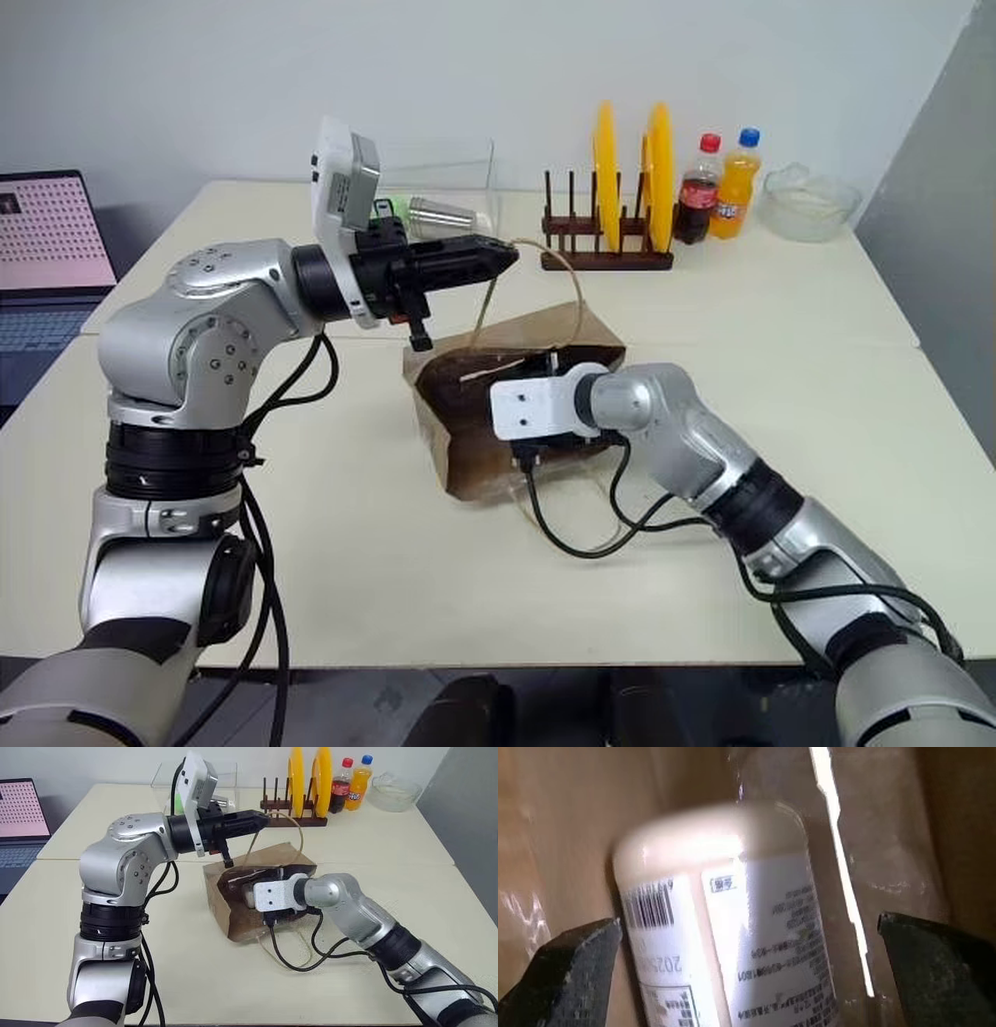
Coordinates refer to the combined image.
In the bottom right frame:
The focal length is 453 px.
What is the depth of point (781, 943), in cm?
11.2
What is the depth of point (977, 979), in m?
0.069
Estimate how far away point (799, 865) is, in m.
0.120
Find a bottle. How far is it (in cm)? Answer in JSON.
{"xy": [739, 983], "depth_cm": 11.0}
